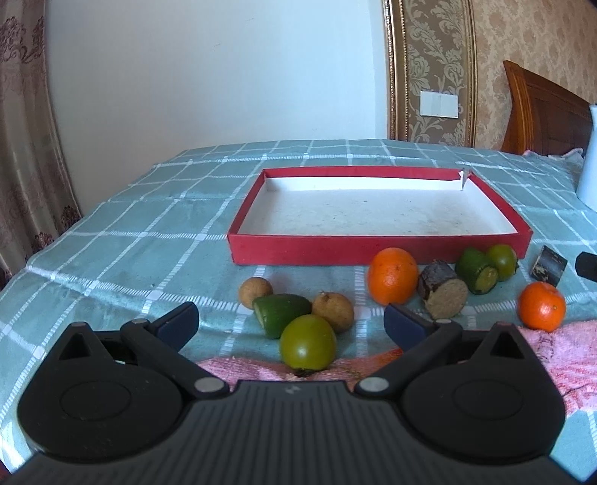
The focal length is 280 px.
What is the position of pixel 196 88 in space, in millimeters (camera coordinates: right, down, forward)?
(-330, -500, 772)

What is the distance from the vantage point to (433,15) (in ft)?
2.101

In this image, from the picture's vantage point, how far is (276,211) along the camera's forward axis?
0.346 m

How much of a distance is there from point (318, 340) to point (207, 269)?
0.149 m

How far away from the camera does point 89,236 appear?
33.4 centimetres

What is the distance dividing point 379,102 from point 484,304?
851 millimetres

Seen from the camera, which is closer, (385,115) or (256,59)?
(256,59)

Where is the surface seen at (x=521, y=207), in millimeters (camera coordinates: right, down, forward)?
(348, -51, 332)

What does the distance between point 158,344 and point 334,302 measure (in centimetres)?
12.7

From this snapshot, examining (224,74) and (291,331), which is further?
(224,74)

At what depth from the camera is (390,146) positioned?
61.3cm

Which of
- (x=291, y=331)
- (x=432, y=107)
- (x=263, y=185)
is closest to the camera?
(x=291, y=331)

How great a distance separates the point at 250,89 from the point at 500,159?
2.507 ft

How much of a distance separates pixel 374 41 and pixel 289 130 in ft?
1.449

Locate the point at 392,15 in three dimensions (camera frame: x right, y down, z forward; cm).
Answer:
(30.3, -71.2, 63.3)

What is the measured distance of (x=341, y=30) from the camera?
72.6cm

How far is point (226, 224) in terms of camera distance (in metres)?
0.334

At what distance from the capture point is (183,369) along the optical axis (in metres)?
0.066

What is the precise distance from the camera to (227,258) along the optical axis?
0.273 m

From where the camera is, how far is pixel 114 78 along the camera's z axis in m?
0.687

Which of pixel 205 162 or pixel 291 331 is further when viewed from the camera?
pixel 205 162

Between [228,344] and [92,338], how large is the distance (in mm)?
120

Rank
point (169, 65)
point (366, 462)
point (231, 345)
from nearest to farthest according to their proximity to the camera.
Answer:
1. point (366, 462)
2. point (231, 345)
3. point (169, 65)
